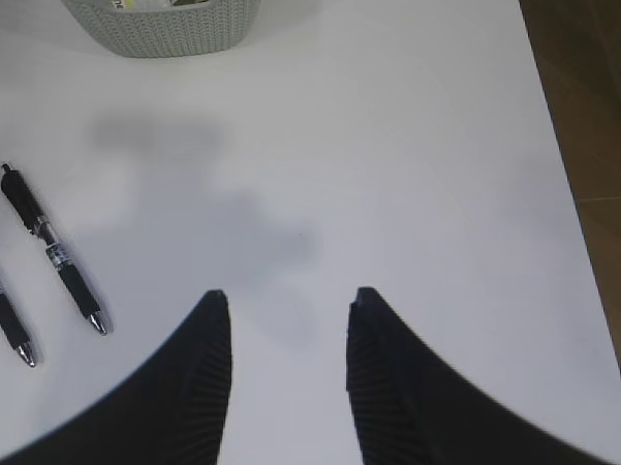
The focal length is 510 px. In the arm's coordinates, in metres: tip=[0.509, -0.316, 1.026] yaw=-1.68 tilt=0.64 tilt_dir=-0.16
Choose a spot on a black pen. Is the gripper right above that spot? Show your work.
Black pen: pixel (16, 190)
Going straight down, the gripper lands at: (269, 306)
Offset right in the picture ≈ -0.181 m
Offset up in the picture ≈ 0.085 m
Picture right, in the arm's axes = (cos(yaw), sin(yaw)) = (cos(-1.68), sin(-1.68)) = (-0.109, -0.994)
Picture up, in the arm's axes = (-sin(yaw), cos(yaw)) = (0.994, -0.109)
Move = offset right * picture right + offset up * picture up = -0.181 * (-0.109, -0.994) + 0.085 * (0.994, -0.109) = (0.104, 0.171) m
Target = tip + move = (0.509, -0.316) + (0.104, 0.171) = (0.613, -0.145) m
Distance to move = sqrt(0.104^2 + 0.171^2) = 0.200 m
Lined up (within 0.02 m)? 0.200 >= 0.02, so no
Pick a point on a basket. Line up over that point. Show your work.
Basket: pixel (215, 25)
Going straight down, the gripper lands at: (269, 306)
Offset right in the picture ≈ -0.039 m
Offset up in the picture ≈ 0.201 m
Picture right, in the arm's axes = (cos(yaw), sin(yaw)) = (cos(-1.68), sin(-1.68)) = (-0.109, -0.994)
Picture up, in the arm's axes = (-sin(yaw), cos(yaw)) = (0.994, -0.109)
Move = offset right * picture right + offset up * picture up = -0.039 * (-0.109, -0.994) + 0.201 * (0.994, -0.109) = (0.204, 0.017) m
Target = tip + move = (0.509, -0.316) + (0.204, 0.017) = (0.713, -0.299) m
Distance to move = sqrt(0.204^2 + 0.017^2) = 0.205 m
Lined up to begin with (within 0.02 m)? 0.205 >= 0.02, so no
